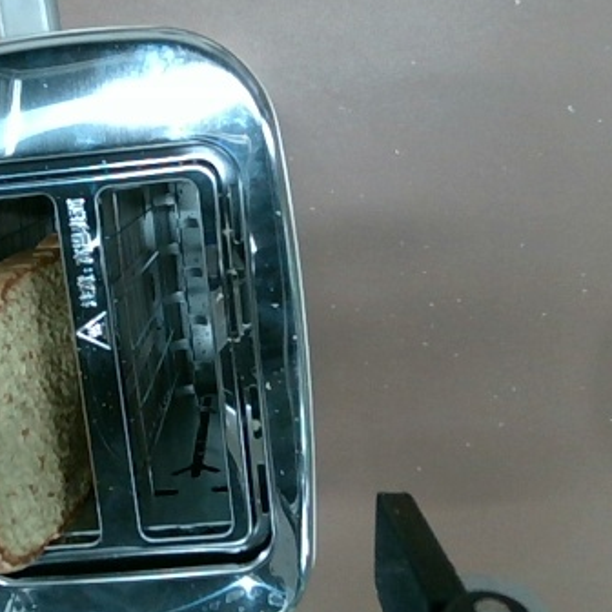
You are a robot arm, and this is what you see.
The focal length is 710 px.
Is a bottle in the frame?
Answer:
no
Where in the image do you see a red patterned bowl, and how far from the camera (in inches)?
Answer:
I can't spot any red patterned bowl.
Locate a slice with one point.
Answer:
19,407
